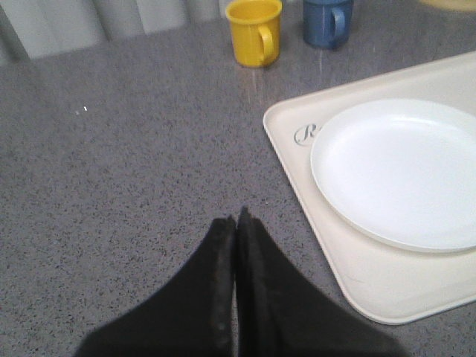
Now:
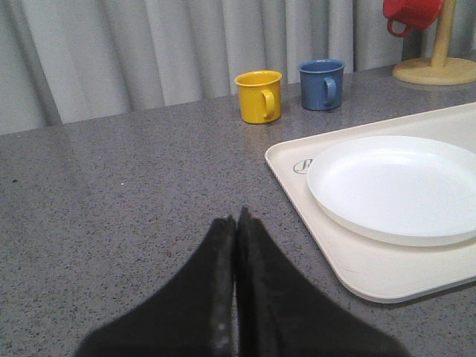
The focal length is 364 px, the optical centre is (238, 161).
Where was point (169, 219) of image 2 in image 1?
[162, 204]
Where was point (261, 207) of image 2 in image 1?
[260, 190]
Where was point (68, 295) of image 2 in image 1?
[63, 302]
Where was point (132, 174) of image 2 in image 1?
[116, 139]
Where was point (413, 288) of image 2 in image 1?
[419, 307]
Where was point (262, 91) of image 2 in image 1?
[259, 29]
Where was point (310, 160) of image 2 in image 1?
[312, 126]
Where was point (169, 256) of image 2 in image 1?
[164, 254]
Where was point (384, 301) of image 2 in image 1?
[387, 323]
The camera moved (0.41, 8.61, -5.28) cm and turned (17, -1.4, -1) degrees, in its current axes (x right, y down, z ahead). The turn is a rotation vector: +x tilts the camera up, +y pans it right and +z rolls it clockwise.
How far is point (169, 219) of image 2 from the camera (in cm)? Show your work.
In image 1: (162, 204)
Lens distortion: small
With the camera's turn undone = (162, 204) rotated by (-17, 1.4, 1) degrees = (164, 319)
Parallax in y = 319 - 219 = 100 px
Pixels from centre = 319 - 161 = 158 px
Depth = (focal length * move down - pixels from centre * move ahead) / parallax = (364 * 8.61 - 158 * (-5.28)) / 100 = (3134.04 - (-834.24)) / 100 = 3968.28 / 100 = 39.7 cm
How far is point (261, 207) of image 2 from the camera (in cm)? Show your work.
In image 1: (260, 190)
Lens distortion: small
With the camera's turn undone = (260, 190) rotated by (-17, 1.4, 1) degrees = (269, 305)
Parallax in y = 305 - 207 = 98 px
Pixels from centre = 305 - 161 = 144 px
Depth = (focal length * move down - pixels from centre * move ahead) / parallax = (364 * 8.61 - 144 * (-5.28)) / 98 = (3134.04 - (-760.32)) / 98 = 3894.36 / 98 = 39.7 cm
